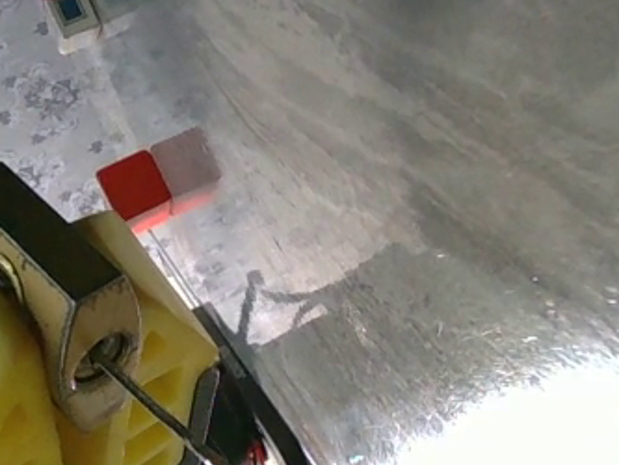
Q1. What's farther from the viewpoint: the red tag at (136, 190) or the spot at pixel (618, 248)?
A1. The red tag at (136, 190)

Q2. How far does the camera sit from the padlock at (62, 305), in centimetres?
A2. 8.1 centimetres

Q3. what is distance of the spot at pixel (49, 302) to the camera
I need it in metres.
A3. 0.083 metres

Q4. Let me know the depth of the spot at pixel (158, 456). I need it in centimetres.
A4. 12.2 centimetres

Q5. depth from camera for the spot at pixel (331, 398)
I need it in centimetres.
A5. 21.3 centimetres

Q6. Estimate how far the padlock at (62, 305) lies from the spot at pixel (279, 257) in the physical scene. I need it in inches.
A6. 4.5 inches

